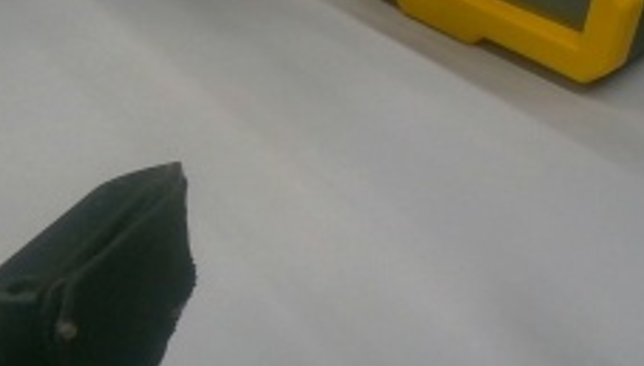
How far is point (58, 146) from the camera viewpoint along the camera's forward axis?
0.859 feet

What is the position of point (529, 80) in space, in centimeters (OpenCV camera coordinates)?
(10.2, -5.0, 29.4)

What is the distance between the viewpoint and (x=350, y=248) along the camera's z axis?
21.5 centimetres

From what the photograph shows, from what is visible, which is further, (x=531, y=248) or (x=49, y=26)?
(x=49, y=26)

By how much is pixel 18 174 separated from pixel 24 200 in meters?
0.017

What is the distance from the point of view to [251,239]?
22.0cm

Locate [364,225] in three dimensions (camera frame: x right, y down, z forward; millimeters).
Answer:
(16, 15, 223)

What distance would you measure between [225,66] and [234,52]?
0.015 meters

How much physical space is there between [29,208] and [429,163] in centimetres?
15.2

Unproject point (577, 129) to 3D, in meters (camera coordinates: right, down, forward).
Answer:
(0.113, -0.024, 0.263)

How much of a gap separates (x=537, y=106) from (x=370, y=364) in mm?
157

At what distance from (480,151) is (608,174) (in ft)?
0.171

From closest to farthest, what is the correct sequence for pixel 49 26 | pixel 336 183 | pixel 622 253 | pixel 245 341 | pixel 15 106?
pixel 245 341
pixel 622 253
pixel 336 183
pixel 15 106
pixel 49 26

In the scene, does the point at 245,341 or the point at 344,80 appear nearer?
the point at 245,341

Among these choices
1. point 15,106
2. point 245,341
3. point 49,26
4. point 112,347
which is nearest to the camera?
point 112,347

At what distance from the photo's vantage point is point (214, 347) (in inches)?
7.38

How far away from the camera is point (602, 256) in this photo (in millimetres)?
208

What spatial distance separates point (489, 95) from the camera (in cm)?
28.5

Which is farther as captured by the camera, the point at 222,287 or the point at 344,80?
the point at 344,80

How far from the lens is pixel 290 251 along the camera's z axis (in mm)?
215

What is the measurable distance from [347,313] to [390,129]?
0.099 m

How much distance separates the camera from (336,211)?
229 millimetres

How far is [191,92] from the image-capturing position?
290 mm
